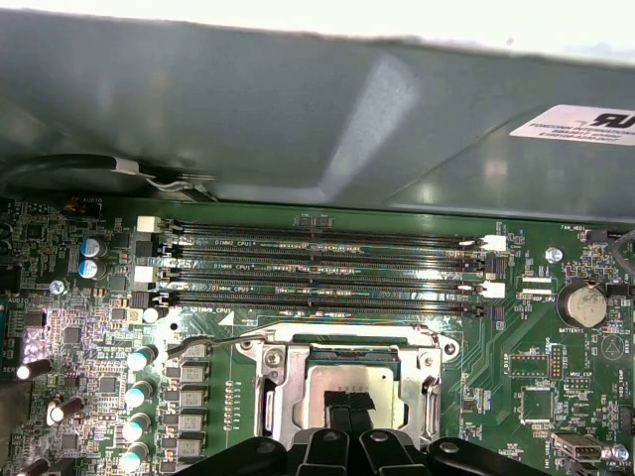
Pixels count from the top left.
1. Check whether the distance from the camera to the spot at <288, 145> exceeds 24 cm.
No.
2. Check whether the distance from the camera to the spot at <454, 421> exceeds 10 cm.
Yes.
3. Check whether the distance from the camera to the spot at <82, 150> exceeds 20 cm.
No.
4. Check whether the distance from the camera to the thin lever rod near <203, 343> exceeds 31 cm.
No.
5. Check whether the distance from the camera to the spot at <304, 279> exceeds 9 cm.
Yes.
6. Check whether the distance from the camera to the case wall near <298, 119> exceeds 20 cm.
No.
